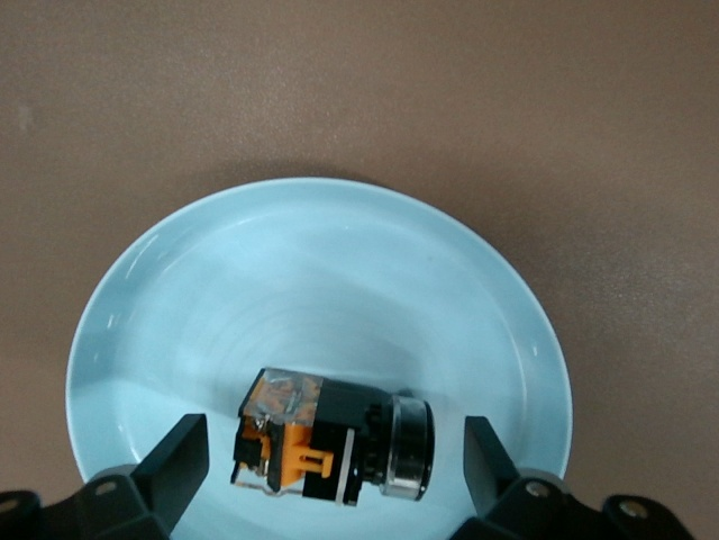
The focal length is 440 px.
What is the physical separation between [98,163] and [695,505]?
27.4cm

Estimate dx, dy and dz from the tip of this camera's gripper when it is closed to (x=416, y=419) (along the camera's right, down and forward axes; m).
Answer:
(0.029, -0.011, -0.010)

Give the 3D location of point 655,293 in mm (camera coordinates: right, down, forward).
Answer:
(110, 7, 162)

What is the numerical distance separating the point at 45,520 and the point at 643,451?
0.666 feet

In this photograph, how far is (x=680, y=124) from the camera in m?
0.149

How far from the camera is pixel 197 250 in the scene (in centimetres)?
15.7

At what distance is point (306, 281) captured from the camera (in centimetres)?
16.2

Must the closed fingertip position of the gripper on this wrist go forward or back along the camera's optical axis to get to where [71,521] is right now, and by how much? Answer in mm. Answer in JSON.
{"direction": "back", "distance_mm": 65}

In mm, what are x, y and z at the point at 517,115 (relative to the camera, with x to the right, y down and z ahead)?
(53, -55, 150)

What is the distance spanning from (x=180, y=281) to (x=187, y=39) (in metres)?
0.084

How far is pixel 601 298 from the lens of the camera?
0.535ft

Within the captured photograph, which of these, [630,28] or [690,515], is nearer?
[630,28]

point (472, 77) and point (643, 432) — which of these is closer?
point (472, 77)

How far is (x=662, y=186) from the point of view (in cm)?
15.4

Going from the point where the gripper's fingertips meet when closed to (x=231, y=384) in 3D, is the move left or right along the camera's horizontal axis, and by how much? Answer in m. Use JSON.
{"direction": "left", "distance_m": 0.042}

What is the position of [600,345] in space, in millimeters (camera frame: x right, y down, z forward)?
(92, 27, 167)

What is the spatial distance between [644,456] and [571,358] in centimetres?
5.4

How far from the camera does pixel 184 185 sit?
6.27 inches

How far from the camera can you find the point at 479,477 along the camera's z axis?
0.132 m

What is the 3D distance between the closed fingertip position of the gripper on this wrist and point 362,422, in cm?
2.0

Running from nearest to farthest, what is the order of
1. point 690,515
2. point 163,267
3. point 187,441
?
point 187,441 < point 163,267 < point 690,515

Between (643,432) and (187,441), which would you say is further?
(643,432)

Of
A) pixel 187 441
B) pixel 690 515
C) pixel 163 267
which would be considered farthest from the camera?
pixel 690 515

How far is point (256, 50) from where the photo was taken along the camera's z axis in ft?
0.486

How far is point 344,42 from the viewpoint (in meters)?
0.147

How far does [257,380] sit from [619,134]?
156mm

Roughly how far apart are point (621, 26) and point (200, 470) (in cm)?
20.4
